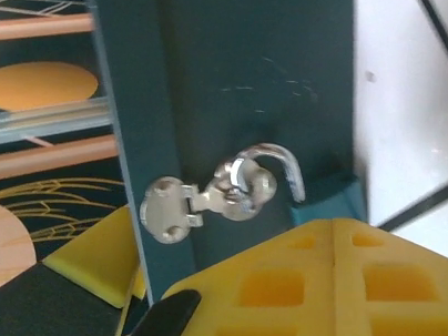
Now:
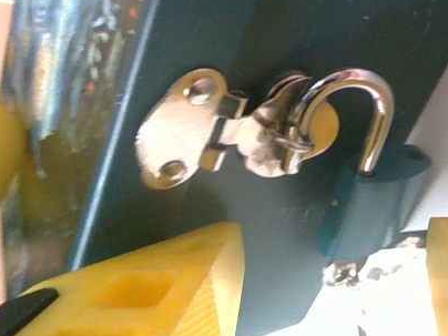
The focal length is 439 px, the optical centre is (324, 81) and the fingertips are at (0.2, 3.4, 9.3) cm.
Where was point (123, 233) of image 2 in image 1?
[171, 269]
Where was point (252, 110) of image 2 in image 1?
[204, 188]
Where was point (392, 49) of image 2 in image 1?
[292, 118]
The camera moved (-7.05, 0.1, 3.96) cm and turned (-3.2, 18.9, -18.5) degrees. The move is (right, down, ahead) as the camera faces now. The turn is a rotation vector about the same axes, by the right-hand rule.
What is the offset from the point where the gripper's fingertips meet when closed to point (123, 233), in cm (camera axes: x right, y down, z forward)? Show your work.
In image 1: (171, 269)
Lens distortion: small
With the camera's turn undone = (171, 269) rotated by (3.2, -18.9, 18.5) degrees = (-76, 183)
Disparity in x = -76 - 123 = -199 px
Pixels from centre = -76 - 324 = -400 px
Depth = (focal length * move right - pixels from centre * move ahead) / disparity = (439 * (-7.05) - (-400) * 3.96) / (-199) = (-3094.95 - (-1584)) / (-199) = -1510.95 / (-199) = 7.6 cm
Right of the camera = (x - centre x) * depth / focal length = (123 - 324) * 7.6 / 439 = -3.5 cm
Down from the camera = (y - centre y) * depth / focal length = (233 - 81) * 7.6 / 439 = 2.6 cm
Offset = (right, down, depth) - fingertips = (-3.5, 2.6, 7.6) - (0.2, 3.4, 9.3) = (-3.7, -0.8, -1.7) cm
Between the fingers? maybe
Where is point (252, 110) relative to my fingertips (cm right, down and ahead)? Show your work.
In image 1: (204, 188)
Lens distortion: small
With the camera's turn undone = (204, 188) rotated by (3.2, -18.9, 18.5) degrees = (0, 103)
Disparity in x = 0 - 252 = -252 px
Pixels from centre = 0 - 324 = -324 px
Depth = (focal length * move right - pixels from centre * move ahead) / disparity = (439 * (-7.05) - (-324) * 3.96) / (-252) = (-3094.95 - (-1283.04)) / (-252) = -1811.91 / (-252) = 7.2 cm
Right of the camera = (x - centre x) * depth / focal length = (252 - 324) * 7.2 / 439 = -1.2 cm
Down from the camera = (y - centre y) * depth / focal length = (110 - 81) * 7.2 / 439 = 0.5 cm
Offset = (right, down, depth) - fingertips = (-1.2, 0.5, 7.2) - (0.2, 3.4, 9.3) = (-1.4, -2.9, -2.1) cm
Between the fingers? no
